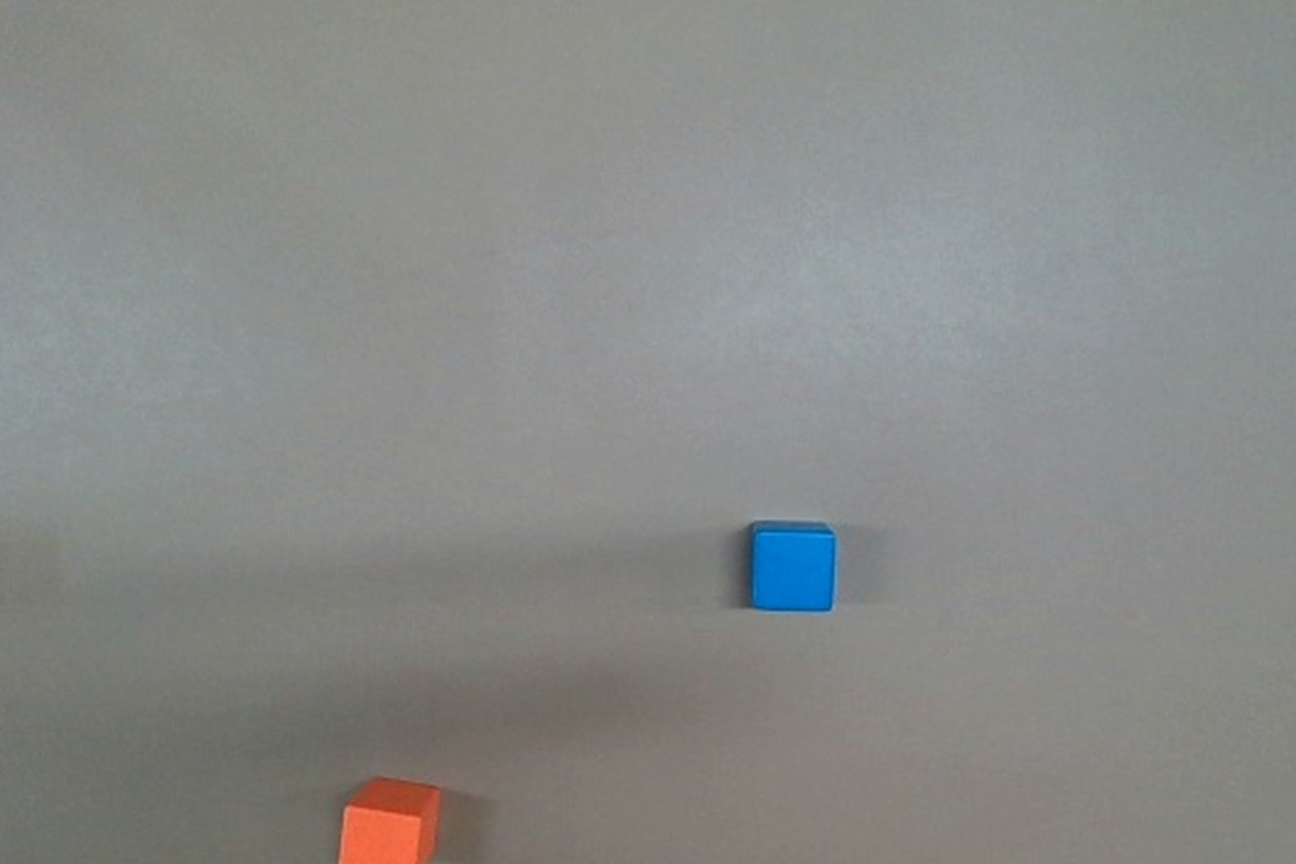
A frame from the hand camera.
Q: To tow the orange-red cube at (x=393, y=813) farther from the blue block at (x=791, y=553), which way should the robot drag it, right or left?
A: left
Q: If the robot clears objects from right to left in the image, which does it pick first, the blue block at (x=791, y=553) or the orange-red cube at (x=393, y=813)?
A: the blue block
